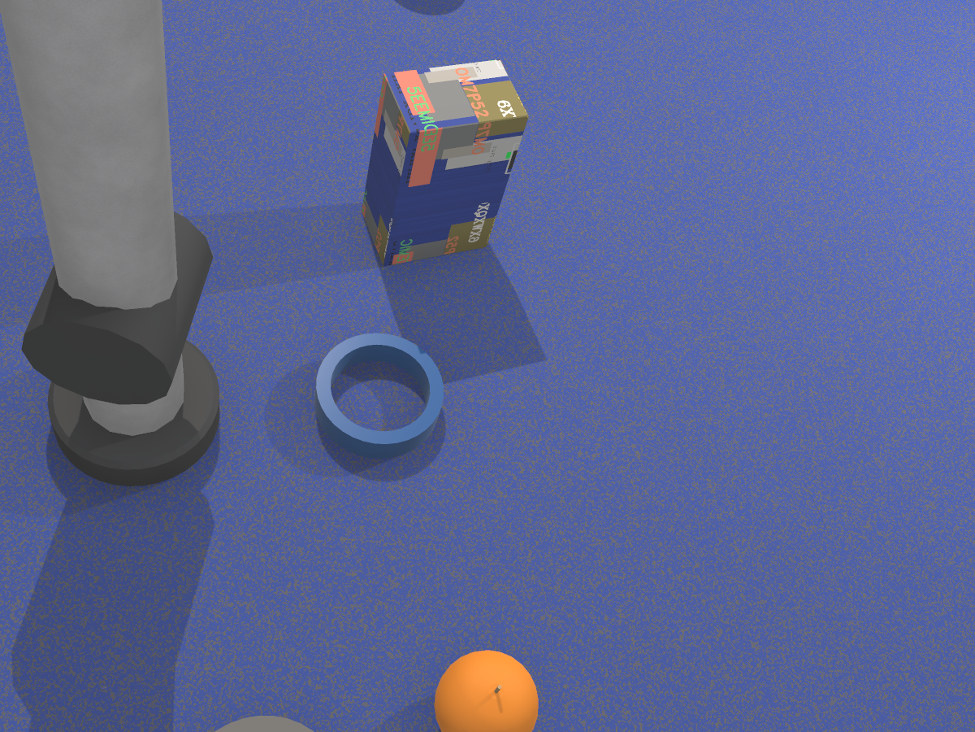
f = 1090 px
<question>I'm trying to figure out if the surface at (106, 23) or the box seen at (440, 159) is closer to the camera. Which?
(A) the box seen at (440, 159)
(B) the surface at (106, 23)</question>
<answer>(B)</answer>
<question>Can you tell if the surface at (575, 730) is closer to the camera than the surface at (88, 150)?
(A) No
(B) Yes</question>
<answer>(A)</answer>
<question>Tell me the distance from the viewpoint to the surface at (624, 217).
(A) 132 mm
(B) 511 mm
(C) 1003 mm
(D) 260 mm</question>
<answer>(C)</answer>
<question>The box seen at (440, 159) and the surface at (106, 23): distance?
(A) 1750 mm
(B) 823 mm
(C) 387 mm
(D) 3722 mm</question>
<answer>(C)</answer>
<question>Distance from camera: which is greater, the surface at (131, 191) or the surface at (181, 403)?
(A) the surface at (181, 403)
(B) the surface at (131, 191)</question>
<answer>(A)</answer>
<question>How far into the scene is the surface at (401, 99), counting from the camera?
(A) 2467 mm
(B) 4332 mm
(C) 800 mm
(D) 1404 mm</question>
<answer>(C)</answer>
